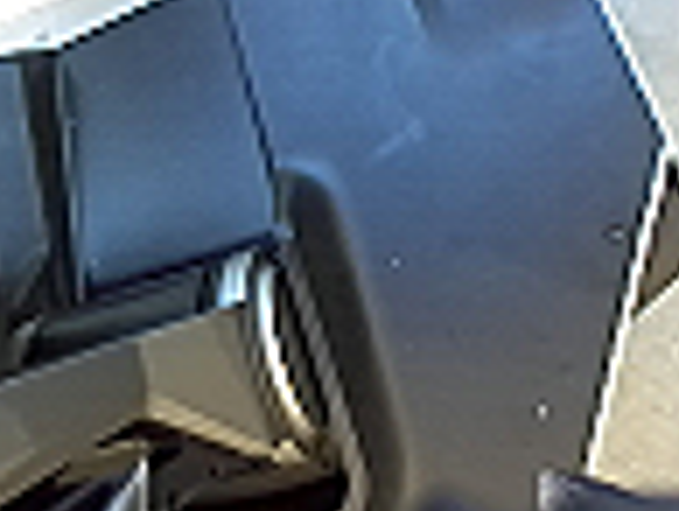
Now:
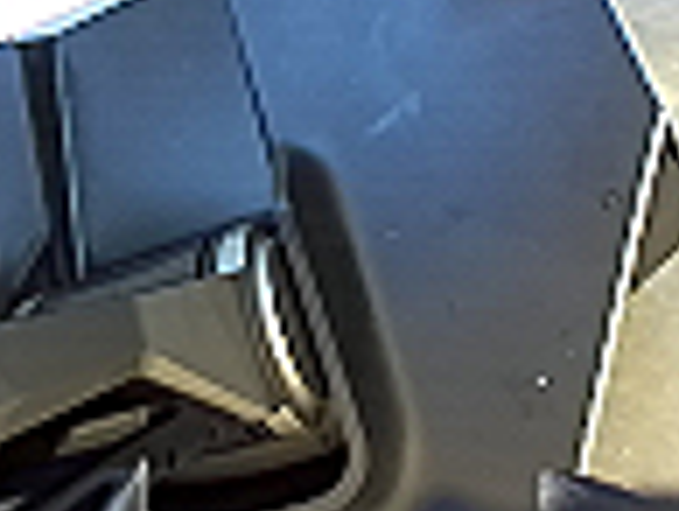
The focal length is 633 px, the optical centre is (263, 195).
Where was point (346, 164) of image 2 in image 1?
[348, 189]
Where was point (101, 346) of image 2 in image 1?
[104, 391]
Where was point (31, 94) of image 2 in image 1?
[31, 108]
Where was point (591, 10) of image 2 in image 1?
[596, 40]
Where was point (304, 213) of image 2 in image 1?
[304, 237]
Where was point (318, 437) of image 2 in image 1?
[319, 464]
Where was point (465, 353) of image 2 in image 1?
[466, 383]
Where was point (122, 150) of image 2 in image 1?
[123, 167]
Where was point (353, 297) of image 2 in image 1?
[354, 324]
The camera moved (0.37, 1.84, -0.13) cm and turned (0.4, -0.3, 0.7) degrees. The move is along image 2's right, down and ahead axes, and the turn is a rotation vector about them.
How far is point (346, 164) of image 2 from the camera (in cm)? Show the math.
Same point in image 1: (348, 189)
Lens distortion: small
Without the rotation = (348, 189) rotated by (-0.4, 0.3, -0.7) degrees = (351, 192)
Shift in y = 192 − 164 = 28 px
Pixels from centre = 192 − 195 = -3 px
Depth = (focal length × move down − pixels from centre × move ahead) ÷ shift = (633 × 1.84 − (-3) × (-0.13)) ÷ 28 = (1164.72 − 0.39) ÷ 28 = 1164.33 ÷ 28 = 41.6 cm
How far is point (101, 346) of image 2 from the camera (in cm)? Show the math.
Same point in image 1: (104, 391)
Lens distortion: small
Without the rotation = (104, 391) rotated by (-0.4, 0.3, -0.7) degrees = (110, 398)
Shift in y = 398 − 346 = 52 px
Pixels from centre = 398 − 195 = 203 px
Depth = (focal length × move down − pixels from centre × move ahead) ÷ shift = (633 × 1.84 − 203 × (-0.13)) ÷ 52 = (1164.72 − (-26.39)) ÷ 52 = 1191.11 ÷ 52 = 22.9 cm
